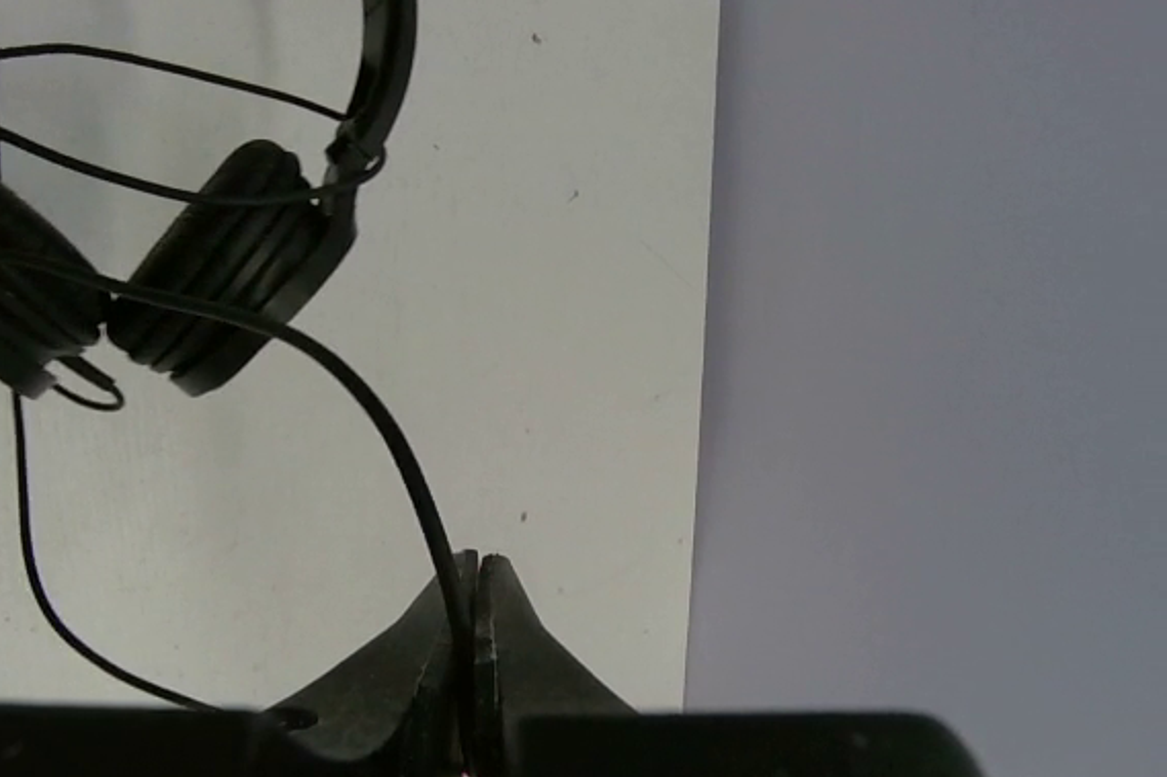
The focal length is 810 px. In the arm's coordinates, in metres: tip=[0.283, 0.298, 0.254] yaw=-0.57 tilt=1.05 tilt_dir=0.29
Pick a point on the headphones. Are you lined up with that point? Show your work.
Headphones: at (261, 236)
Spot straight below the gripper: (30, 447)
Gap right in the picture ≈ 0.011 m
Gap up in the picture ≈ 0.068 m
Picture right, in the arm's axes = (cos(yaw), sin(yaw)) = (cos(-0.57), sin(-0.57)) = (0.842, -0.540)
Picture up, in the arm's axes = (-sin(yaw), cos(yaw)) = (0.540, 0.842)
Move = gap right · picture right + gap up · picture up = 0.011 · (0.842, -0.540) + 0.068 · (0.540, 0.842) = (0.046, 0.051) m
Target = tip + move = (0.283, 0.298) + (0.046, 0.051) = (0.329, 0.349) m
Length of the move = √(0.046² + 0.051²) = 0.069 m
Lined up (within 0.02 m)? 0.069 ≥ 0.02, so no
